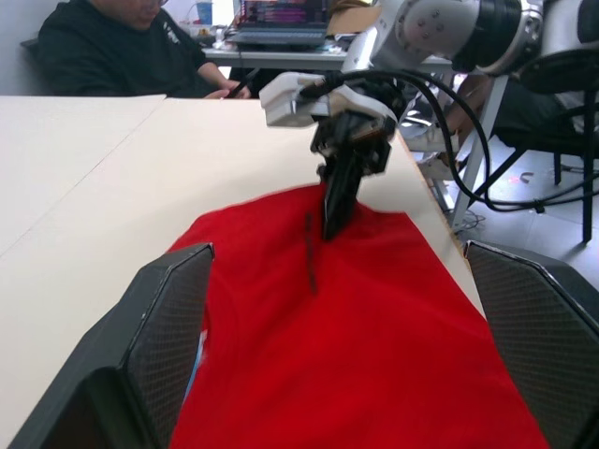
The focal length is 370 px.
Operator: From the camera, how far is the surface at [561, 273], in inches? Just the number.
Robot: 2.8
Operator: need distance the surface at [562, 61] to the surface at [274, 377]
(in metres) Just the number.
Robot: 0.298
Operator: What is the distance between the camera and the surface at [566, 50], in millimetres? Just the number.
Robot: 259
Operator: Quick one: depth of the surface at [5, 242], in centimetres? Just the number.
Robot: 30.3
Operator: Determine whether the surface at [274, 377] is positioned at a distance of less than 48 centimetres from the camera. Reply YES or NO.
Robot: YES
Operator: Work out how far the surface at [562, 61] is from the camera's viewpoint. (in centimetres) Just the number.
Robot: 26.5
